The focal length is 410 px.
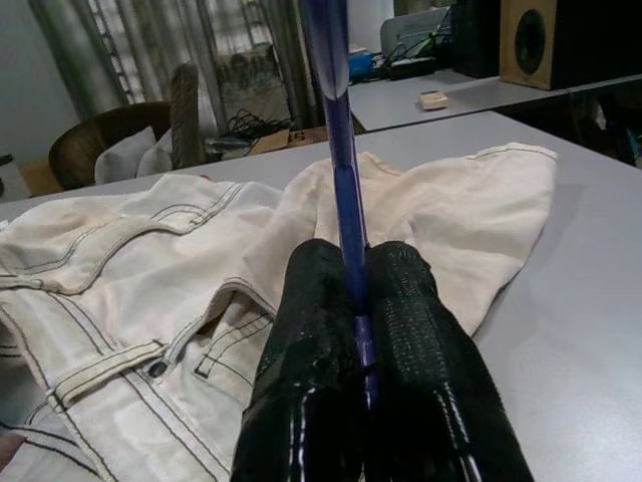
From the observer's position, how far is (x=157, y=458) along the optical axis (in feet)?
0.525

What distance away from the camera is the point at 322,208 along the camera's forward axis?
29.8 centimetres

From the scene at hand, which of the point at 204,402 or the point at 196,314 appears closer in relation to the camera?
the point at 204,402

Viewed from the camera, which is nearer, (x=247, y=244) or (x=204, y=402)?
(x=204, y=402)

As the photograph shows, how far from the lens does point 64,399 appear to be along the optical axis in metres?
0.182

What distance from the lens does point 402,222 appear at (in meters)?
0.247

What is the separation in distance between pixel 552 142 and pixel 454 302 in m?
0.393

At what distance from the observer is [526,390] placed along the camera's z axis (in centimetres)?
19.0

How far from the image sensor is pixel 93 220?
302 millimetres

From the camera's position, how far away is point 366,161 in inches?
18.77

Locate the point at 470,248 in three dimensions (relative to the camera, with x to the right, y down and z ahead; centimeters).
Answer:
(9.6, 0.6, 26.4)

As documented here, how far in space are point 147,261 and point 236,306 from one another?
10.0 centimetres

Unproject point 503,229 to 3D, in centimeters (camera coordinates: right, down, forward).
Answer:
(12.5, -0.6, 28.3)

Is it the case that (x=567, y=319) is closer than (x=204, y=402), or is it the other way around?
(x=204, y=402)

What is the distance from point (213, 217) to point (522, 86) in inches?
30.70

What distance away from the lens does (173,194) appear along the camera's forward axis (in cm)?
31.9

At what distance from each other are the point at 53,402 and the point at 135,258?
0.374ft
